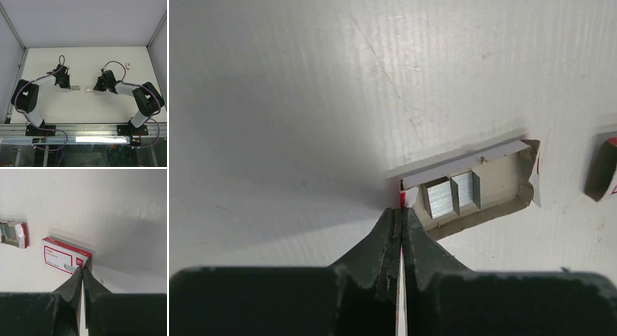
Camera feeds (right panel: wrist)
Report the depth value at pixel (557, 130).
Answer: 16.3 cm
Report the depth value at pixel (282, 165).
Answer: 12.9 cm
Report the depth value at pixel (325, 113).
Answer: 12.6 cm
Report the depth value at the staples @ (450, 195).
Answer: 15.2 cm
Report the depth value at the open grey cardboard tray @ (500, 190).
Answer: 16.4 cm
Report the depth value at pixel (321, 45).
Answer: 11.5 cm
